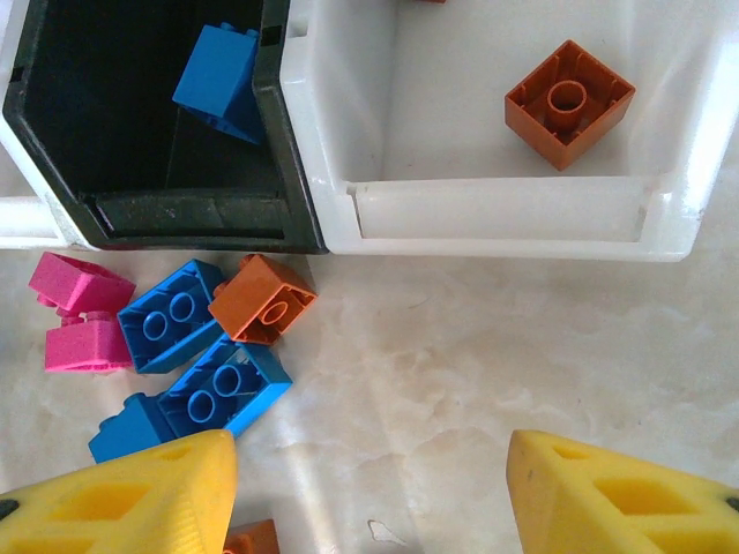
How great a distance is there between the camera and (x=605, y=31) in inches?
7.27

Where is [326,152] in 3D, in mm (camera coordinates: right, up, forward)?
(-14, 42, 147)

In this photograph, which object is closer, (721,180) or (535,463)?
(535,463)

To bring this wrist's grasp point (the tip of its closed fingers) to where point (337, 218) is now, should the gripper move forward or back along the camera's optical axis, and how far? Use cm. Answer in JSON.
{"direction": "forward", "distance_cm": 6.9}

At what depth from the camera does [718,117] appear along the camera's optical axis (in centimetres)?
11.1

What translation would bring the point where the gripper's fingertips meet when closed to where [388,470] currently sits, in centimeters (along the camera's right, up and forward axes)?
(0.7, -4.0, 8.8)

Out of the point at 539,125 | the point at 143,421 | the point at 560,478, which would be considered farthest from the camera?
the point at 143,421

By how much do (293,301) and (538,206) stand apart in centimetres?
10.8

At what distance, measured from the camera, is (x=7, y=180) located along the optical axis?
0.283m

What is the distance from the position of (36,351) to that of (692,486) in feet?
0.983

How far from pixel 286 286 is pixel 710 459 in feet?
0.527

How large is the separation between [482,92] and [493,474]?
0.157 meters

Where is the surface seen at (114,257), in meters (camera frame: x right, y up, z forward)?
(-0.140, 0.013, 0.247)

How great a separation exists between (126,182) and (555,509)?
22.2 cm

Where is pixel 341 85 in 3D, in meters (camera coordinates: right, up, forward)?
(-0.010, 0.066, 0.153)

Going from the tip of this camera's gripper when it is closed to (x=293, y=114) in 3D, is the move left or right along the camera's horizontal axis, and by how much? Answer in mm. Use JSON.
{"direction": "left", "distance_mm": 24}

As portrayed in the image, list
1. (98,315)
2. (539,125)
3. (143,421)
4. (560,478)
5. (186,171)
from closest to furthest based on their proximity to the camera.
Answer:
(560,478)
(539,125)
(143,421)
(98,315)
(186,171)

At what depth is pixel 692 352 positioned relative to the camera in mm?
158

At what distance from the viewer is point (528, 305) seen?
0.177m

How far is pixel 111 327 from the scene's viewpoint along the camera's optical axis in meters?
0.207

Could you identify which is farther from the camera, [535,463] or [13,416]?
[13,416]

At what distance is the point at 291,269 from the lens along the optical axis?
204mm

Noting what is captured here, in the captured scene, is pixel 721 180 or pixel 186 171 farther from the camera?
pixel 186 171

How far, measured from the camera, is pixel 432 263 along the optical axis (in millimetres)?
193

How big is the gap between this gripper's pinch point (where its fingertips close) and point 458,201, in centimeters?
8.7

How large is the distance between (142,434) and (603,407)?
0.178m

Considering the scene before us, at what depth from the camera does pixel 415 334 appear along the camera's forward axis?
189 millimetres
